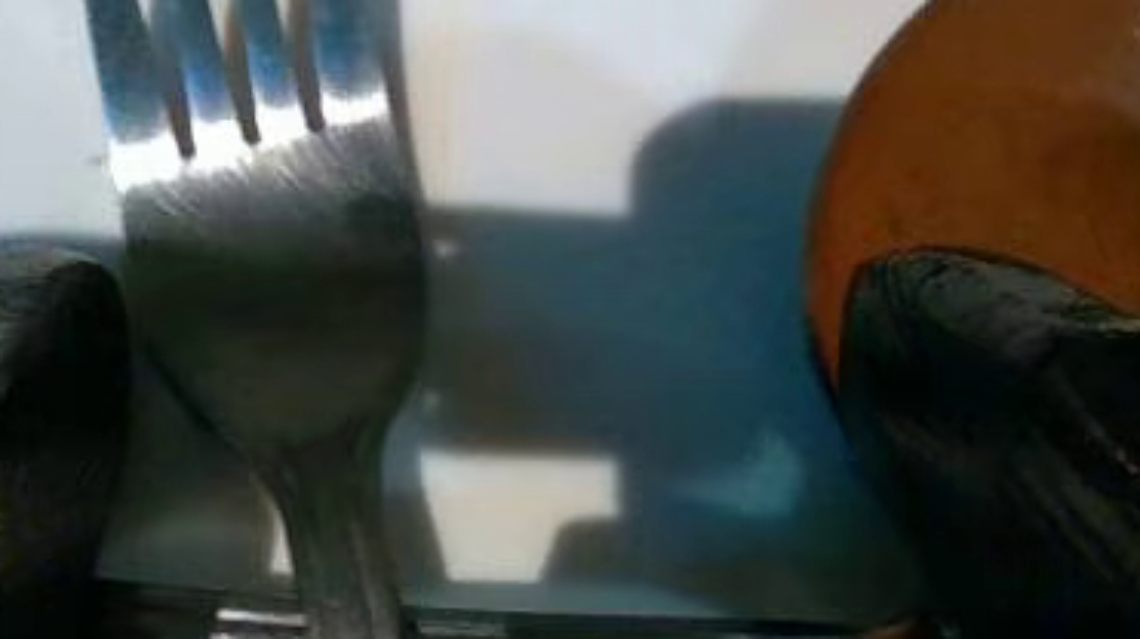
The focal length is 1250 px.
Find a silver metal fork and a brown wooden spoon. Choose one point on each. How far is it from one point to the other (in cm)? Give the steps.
Silver metal fork: pixel (235, 136), depth ~ 11.3 cm
Brown wooden spoon: pixel (1033, 136), depth ~ 11.7 cm
Difference across the image ~ 7.5 cm
Depth difference = 11.7 - 11.3 = 0.4 cm
Distance = sqrt(difference across the image**2 + depth difference**2) = sqrt(7.5**2 + 0.4**2) = 7.5 cm
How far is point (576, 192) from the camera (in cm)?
11.8
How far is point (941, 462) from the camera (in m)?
0.087
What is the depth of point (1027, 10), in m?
0.121
